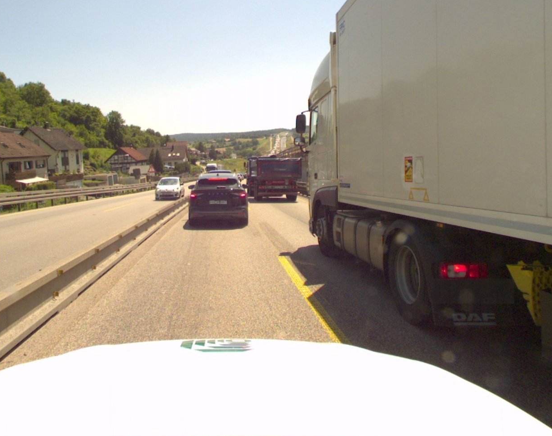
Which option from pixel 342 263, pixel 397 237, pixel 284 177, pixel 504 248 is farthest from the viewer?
pixel 284 177

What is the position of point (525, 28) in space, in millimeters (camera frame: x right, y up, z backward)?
(1500, 1151, -2822)

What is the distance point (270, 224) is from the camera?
1339 centimetres

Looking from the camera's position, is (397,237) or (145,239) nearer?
(397,237)

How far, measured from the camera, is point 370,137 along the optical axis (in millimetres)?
5418

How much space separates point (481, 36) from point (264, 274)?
4487mm

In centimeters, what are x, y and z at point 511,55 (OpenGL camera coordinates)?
(149, 104, -297)

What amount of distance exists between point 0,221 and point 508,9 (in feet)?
53.5

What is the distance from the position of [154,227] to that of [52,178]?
6834cm

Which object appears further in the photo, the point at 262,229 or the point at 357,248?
the point at 262,229

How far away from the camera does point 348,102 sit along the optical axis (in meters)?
6.20

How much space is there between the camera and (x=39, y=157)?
208ft

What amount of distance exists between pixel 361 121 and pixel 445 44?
80.1 inches

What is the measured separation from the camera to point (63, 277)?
5062 millimetres

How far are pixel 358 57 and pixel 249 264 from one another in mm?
3693

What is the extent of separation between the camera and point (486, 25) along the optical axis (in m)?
3.19

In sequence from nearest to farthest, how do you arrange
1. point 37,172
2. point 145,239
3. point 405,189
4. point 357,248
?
1. point 405,189
2. point 357,248
3. point 145,239
4. point 37,172

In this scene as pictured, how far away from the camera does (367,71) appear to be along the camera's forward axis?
17.8 feet

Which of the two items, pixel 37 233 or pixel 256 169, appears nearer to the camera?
pixel 37 233

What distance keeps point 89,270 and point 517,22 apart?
5.75 metres

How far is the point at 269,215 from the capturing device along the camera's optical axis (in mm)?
16885

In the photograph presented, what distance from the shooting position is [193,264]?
24.6 ft

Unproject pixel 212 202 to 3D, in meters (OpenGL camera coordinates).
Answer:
(-1.88, 0.45, -12.31)
